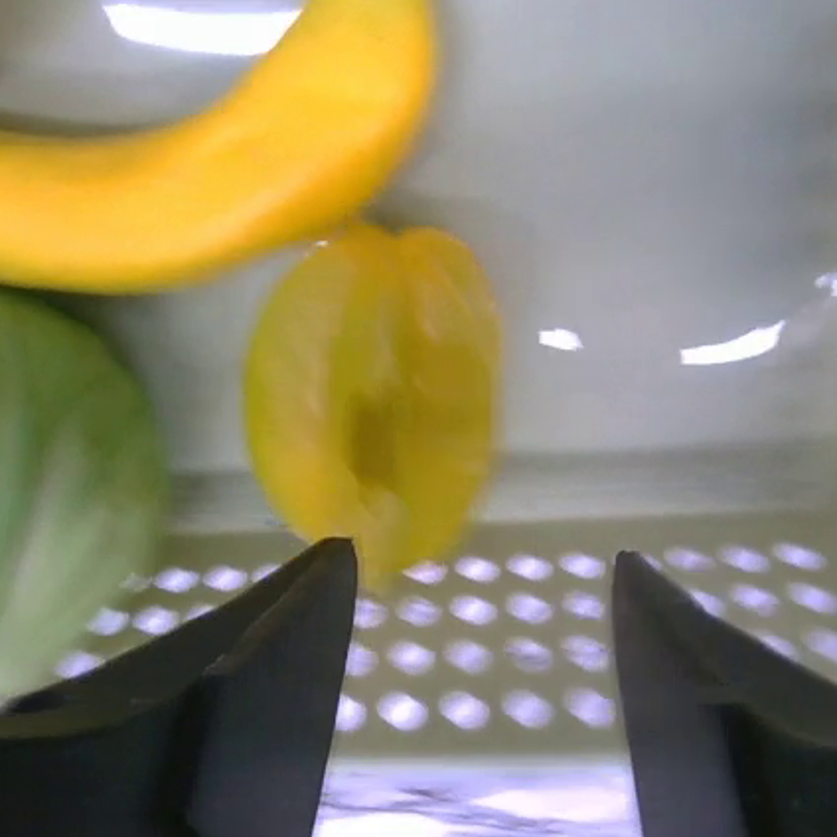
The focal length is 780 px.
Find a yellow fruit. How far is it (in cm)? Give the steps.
Location: (372, 362)
Opposite edges: (245, 395), (492, 417)
Size in pixels = sqrt((492 - 245)^2 + (417 - 395)^2) = 248 px
Physical size: about 5.3 cm
Depth = focal length * physical size / size in pixels = 780 * 5.3 / 248 = 16.7 cm
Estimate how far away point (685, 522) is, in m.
0.232
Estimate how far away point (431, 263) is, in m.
0.161
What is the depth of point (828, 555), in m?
0.212
